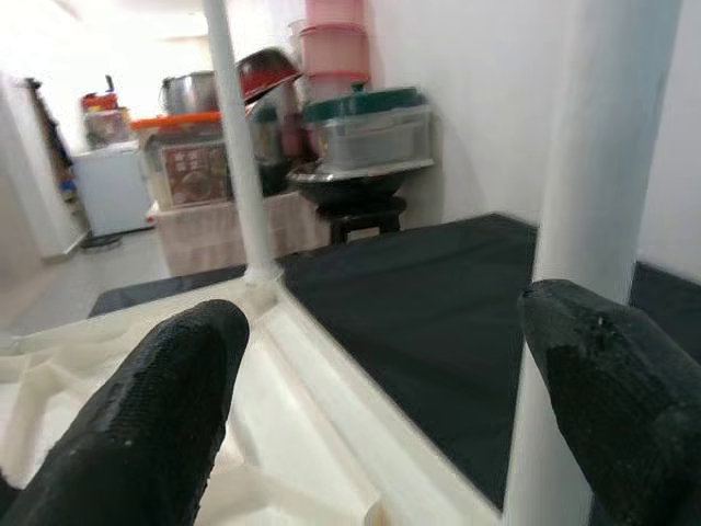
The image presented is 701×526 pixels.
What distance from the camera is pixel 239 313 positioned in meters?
0.098

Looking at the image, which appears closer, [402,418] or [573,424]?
[573,424]

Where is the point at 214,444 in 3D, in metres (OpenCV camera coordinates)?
(-0.025, 0.032, 0.079)

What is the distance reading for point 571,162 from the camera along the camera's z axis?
163 millimetres

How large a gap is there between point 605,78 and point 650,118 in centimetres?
2.1

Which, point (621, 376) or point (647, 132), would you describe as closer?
point (621, 376)

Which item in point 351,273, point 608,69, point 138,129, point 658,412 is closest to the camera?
point 658,412

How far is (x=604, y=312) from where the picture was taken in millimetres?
75

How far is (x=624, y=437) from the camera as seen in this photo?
0.066 metres

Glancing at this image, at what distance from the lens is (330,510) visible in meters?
0.298

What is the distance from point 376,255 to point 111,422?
0.779m

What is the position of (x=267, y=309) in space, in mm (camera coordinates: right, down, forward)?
(-113, 59, 579)

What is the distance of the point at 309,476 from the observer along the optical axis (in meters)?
0.328

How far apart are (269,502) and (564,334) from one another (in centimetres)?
29.4

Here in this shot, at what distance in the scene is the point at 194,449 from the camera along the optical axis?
0.070m

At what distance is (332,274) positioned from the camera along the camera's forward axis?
0.772 meters

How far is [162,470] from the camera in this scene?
6.2 centimetres

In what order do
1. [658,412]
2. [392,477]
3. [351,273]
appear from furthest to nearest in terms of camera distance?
[351,273], [392,477], [658,412]

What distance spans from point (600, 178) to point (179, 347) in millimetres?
151

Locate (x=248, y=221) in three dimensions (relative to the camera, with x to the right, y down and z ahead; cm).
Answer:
(-14.1, -5.6, 58.6)

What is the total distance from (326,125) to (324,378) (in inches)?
31.36

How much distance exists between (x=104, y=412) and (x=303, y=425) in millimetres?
341
